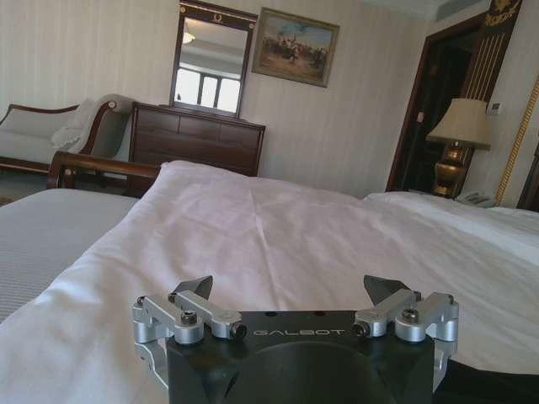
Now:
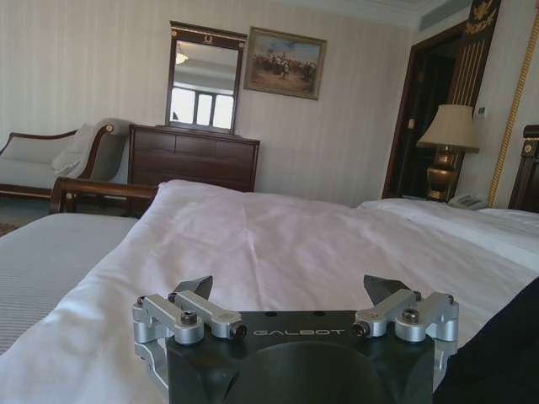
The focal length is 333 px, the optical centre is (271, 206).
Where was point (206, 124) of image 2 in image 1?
[211, 106]
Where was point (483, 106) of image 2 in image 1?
[498, 102]
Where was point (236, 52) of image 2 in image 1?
[245, 33]
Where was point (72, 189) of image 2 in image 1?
[72, 165]
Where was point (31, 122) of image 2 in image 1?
[31, 94]
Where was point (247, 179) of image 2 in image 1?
[249, 165]
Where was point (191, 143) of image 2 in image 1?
[195, 125]
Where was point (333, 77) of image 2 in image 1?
[343, 65]
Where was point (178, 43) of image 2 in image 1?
[186, 21]
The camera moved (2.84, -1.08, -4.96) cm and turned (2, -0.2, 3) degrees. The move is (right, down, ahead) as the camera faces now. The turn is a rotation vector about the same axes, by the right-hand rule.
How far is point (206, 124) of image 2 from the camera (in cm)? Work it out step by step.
In image 1: (211, 106)
Lens distortion: small
With the camera's turn undone = (211, 106) rotated by (-2, 0.2, -3) degrees = (208, 122)
Parallax in x = 208 - 206 = 2 px, too small to triangulate
Estimated depth ≈ 341.6 cm
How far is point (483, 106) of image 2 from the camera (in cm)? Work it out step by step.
In image 1: (498, 102)
Lens distortion: small
With the camera's turn undone = (498, 102) rotated by (-2, 0.2, -3) degrees = (492, 103)
Parallax in x = 492 - 483 = 9 px, too small to triangulate
Estimated depth ≈ 249.1 cm
